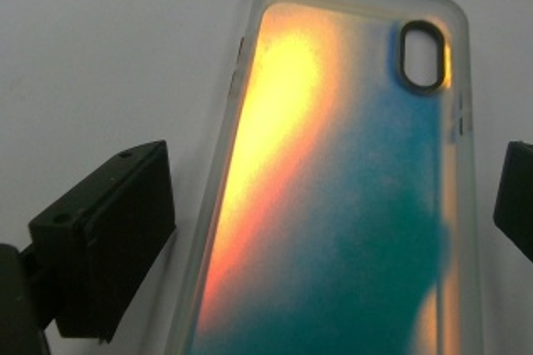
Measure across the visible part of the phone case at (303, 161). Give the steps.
Real size: about 8.3 cm
Edge pixels: (212, 161), (473, 161)
Size in the image = 473 - 212 = 261 px
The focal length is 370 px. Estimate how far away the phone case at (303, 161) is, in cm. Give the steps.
Depth = focal length * real size / size in the image = 370 * 8.3 / 261 = 11.8 cm
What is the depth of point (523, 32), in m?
0.142
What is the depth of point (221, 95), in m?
0.118
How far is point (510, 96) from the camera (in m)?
0.130
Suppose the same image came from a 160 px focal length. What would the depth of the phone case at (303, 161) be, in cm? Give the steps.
Depth = focal length * real size / size in the image = 160 * 8.3 / 261 = 5.1 cm
